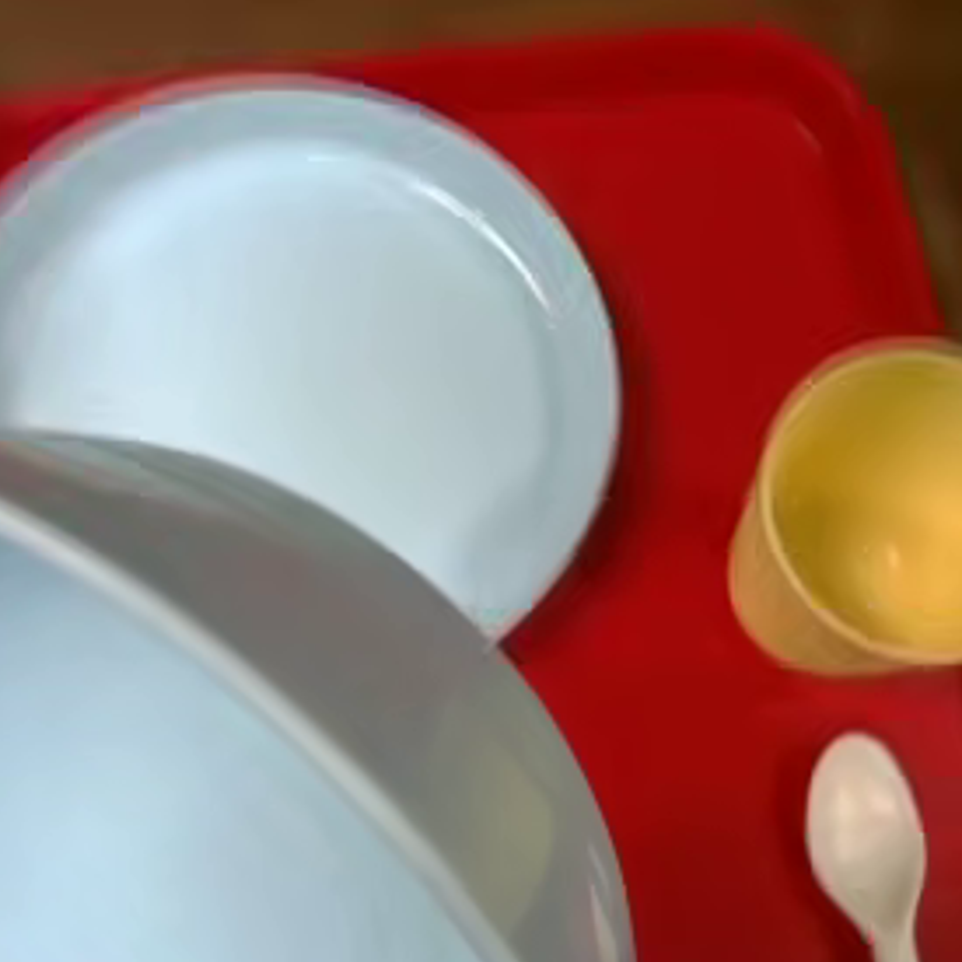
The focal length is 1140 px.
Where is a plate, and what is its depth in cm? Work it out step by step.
Location: (274, 288)
Opposite edges: (0, 197), (615, 432)
Size in the image = sqrt((615 - 0)^2 + (432 - 197)^2) = 658 px
True size: about 18.1 cm
Depth = focal length * true size / size in the image = 1140 * 18.1 / 658 = 31.4 cm
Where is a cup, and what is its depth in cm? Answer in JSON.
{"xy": [911, 533], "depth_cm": 30.5}
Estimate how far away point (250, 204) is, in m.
0.34
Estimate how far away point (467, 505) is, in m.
0.33
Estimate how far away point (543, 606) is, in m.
0.33
